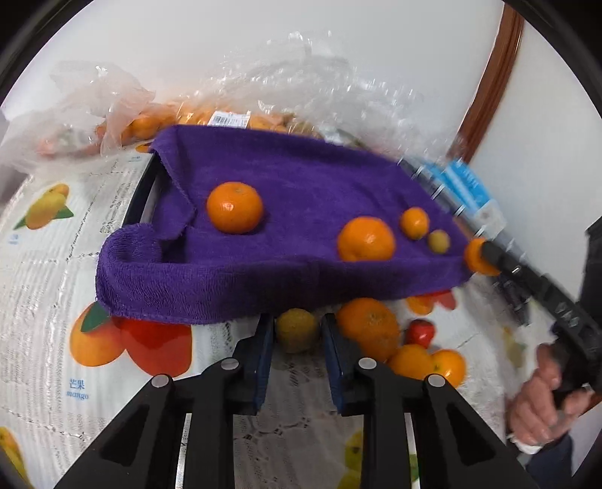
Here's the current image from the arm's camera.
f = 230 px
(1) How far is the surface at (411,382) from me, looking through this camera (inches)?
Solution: About 2.7 inches
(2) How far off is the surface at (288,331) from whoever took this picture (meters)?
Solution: About 0.110 meters
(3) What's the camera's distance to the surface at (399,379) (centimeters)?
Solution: About 7.0 centimeters
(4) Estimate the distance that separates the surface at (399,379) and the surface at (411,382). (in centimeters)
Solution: About 0.5 centimeters
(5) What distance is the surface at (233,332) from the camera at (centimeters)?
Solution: About 12.4 centimeters
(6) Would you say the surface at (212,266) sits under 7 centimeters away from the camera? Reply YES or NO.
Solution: NO
